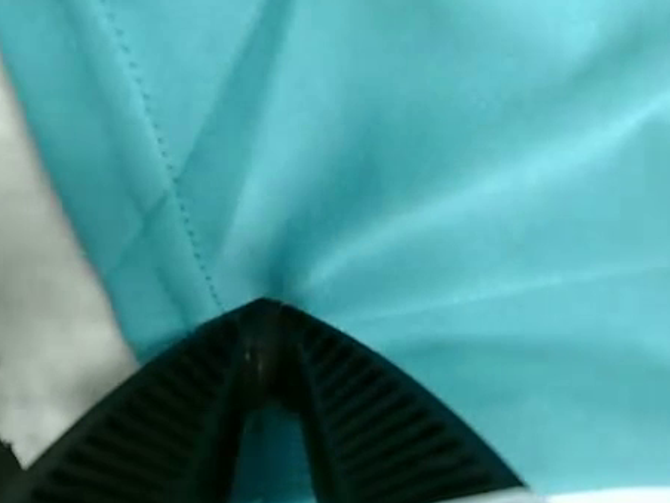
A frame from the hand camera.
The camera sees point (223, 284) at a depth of 4.7 inches.
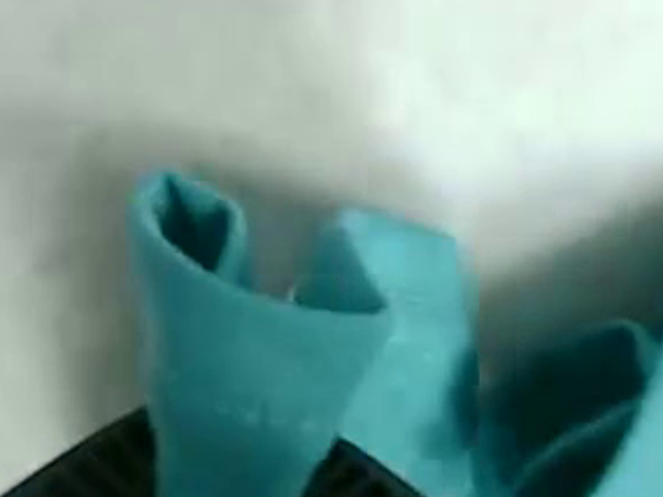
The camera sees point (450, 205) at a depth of 5.6 inches.
